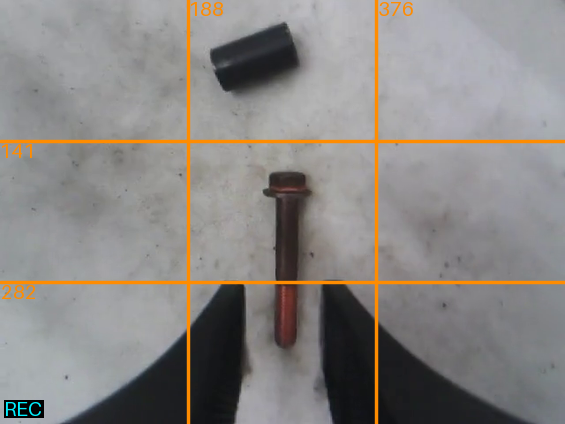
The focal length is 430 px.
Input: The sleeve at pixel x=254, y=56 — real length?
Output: 34 mm
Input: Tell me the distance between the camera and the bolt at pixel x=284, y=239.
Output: 179 mm
